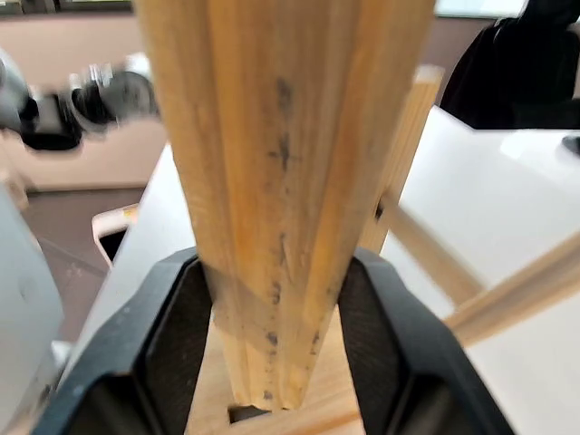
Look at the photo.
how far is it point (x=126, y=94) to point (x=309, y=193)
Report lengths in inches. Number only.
14.2
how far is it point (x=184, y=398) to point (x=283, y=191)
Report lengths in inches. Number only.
2.3
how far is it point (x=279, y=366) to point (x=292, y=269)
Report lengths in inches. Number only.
2.4
